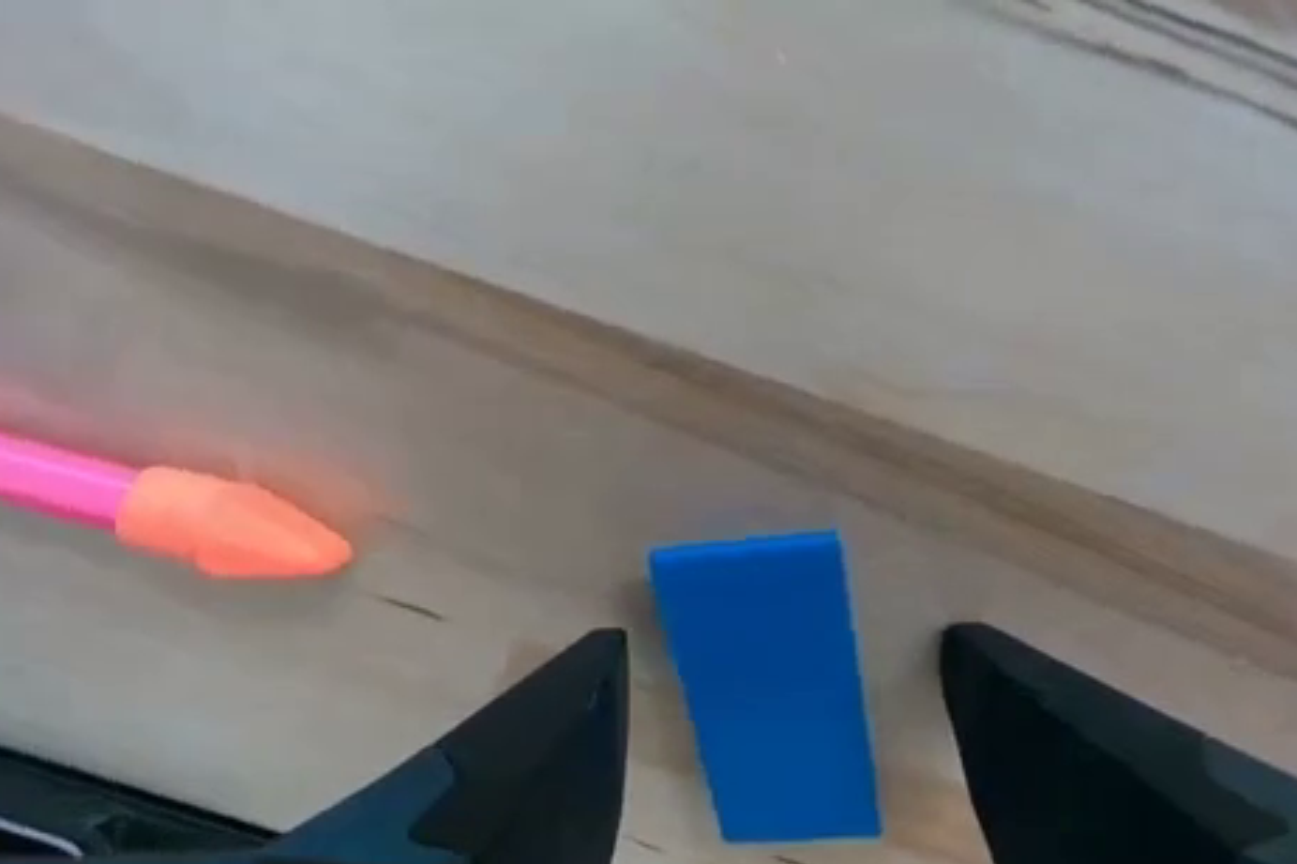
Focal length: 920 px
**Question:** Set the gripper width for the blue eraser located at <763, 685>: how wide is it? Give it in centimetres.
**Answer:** roughly 2 centimetres

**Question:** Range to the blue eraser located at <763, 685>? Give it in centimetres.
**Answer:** Maybe 10 centimetres.

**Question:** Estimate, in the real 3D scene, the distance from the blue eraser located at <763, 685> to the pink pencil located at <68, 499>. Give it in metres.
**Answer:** Looks like 0.07 metres.

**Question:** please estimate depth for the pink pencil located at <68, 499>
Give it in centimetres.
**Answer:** Its depth is about 9 centimetres.

